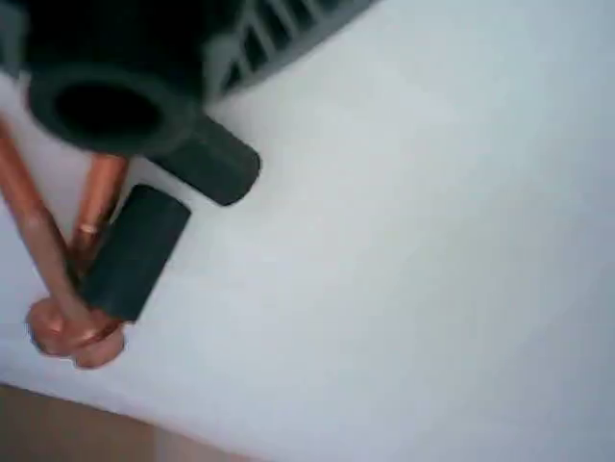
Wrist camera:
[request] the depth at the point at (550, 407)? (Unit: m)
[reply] 0.197 m.
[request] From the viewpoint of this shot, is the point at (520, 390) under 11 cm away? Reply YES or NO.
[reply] NO.
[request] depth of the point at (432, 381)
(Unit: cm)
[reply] 20.6 cm.
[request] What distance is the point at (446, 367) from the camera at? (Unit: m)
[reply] 0.206 m.
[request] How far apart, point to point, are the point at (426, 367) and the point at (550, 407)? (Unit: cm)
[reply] 5.6 cm.
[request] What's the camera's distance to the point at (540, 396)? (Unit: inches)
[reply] 7.9 in.
